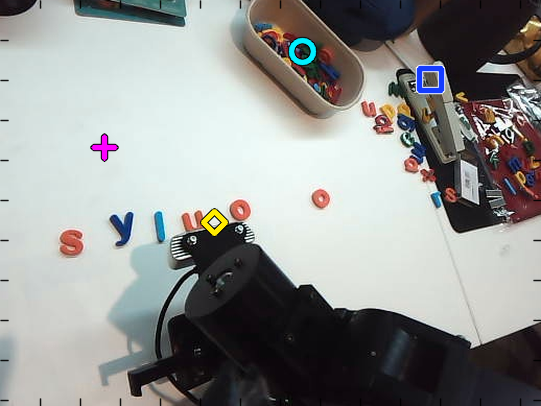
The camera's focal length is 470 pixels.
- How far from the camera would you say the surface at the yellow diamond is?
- 21.1 inches.
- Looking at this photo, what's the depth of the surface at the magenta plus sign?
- 19.9 inches.
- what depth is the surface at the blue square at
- 29.0 inches.
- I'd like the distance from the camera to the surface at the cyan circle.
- 26.2 inches.
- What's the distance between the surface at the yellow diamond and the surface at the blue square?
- 17.0 inches.
